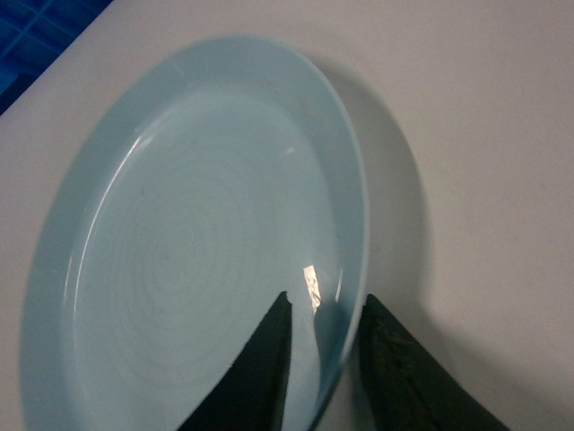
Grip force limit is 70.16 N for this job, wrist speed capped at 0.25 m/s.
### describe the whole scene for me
A pale blue dish with a raised rim sits on a plain light surface, with nothing on it apart from a bright glare spot. Two dark gripper fingers reach in from the bottom, one on each side of the rim. Part of something dark blue with a grid pattern shows in the top left corner.

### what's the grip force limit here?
70.16 N

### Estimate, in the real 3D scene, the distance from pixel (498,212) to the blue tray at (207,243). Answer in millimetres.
101

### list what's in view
A pale blue plate, a light tabletop, dark gripper fingers at the bottom edge and something dark blue with a grid look in the top left corner.

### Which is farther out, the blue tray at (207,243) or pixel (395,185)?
blue tray at (207,243)

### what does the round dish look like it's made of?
smooth plastic, by the look of it

